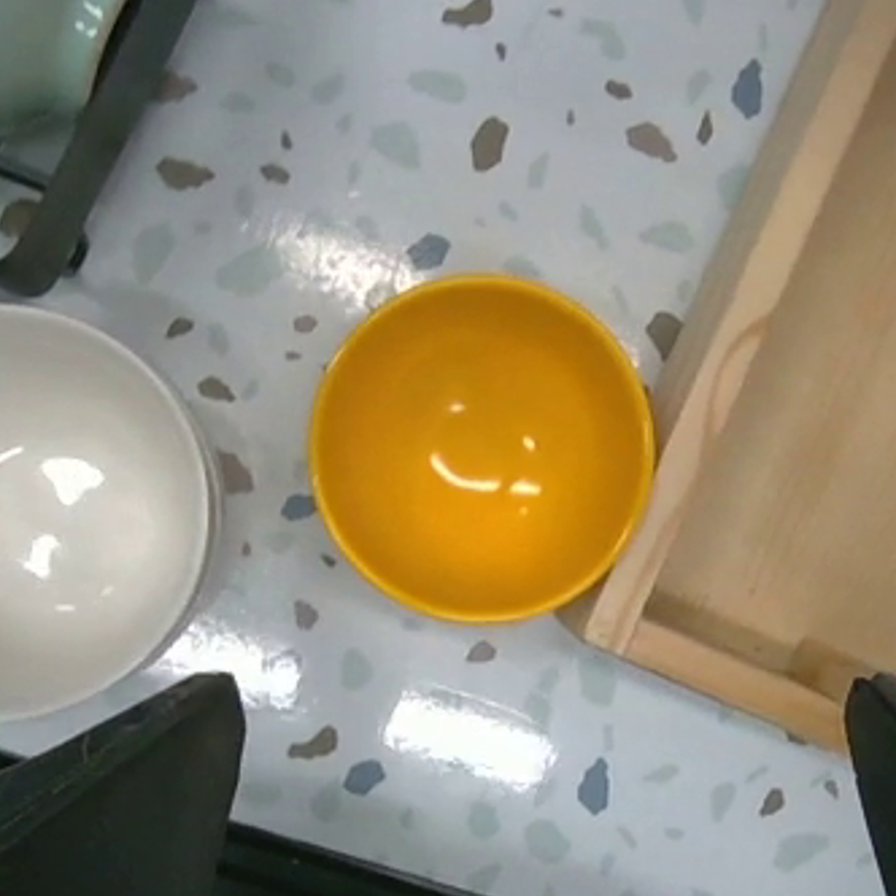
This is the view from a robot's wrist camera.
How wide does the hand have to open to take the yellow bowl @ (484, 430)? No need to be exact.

~11 cm

